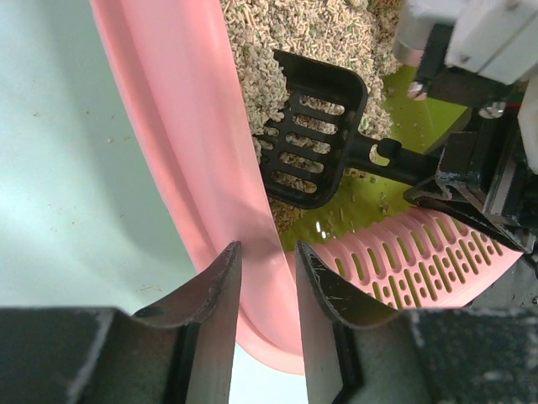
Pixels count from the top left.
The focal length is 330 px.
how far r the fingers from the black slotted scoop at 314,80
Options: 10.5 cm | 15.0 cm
15.0 cm
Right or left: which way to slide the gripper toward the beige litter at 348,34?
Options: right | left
right
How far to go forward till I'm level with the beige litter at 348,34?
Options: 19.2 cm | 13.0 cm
19.2 cm
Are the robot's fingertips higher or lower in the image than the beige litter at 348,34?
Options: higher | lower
lower
